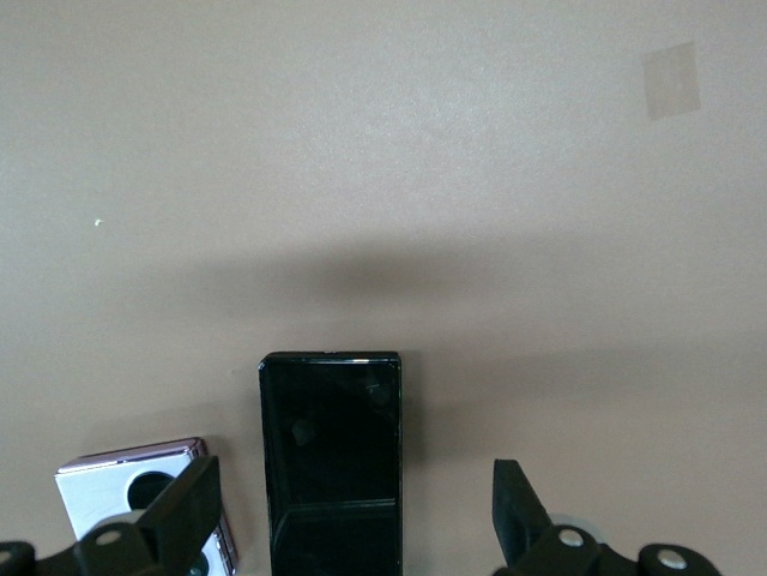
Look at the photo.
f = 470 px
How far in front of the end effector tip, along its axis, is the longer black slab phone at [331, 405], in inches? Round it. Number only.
3
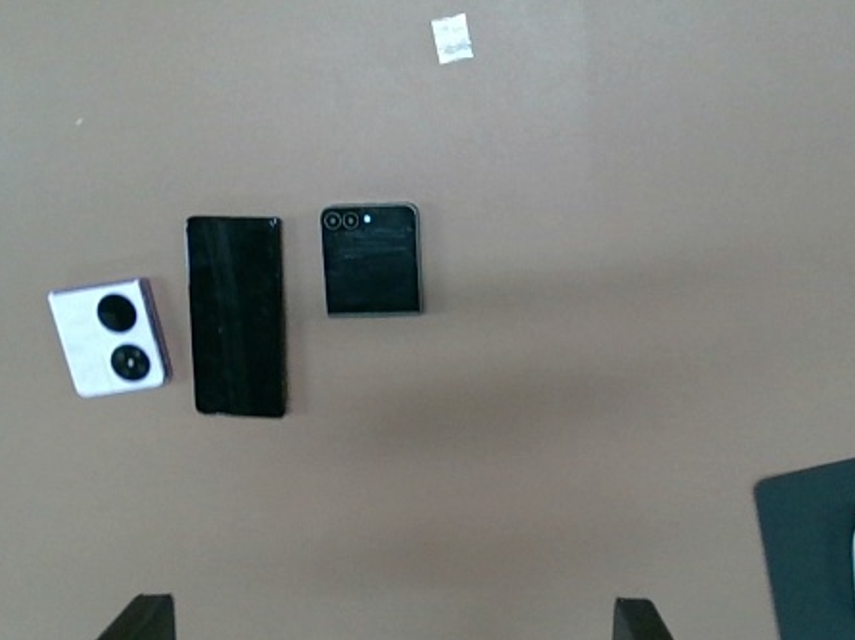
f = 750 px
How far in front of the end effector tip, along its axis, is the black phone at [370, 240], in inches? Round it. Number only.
16
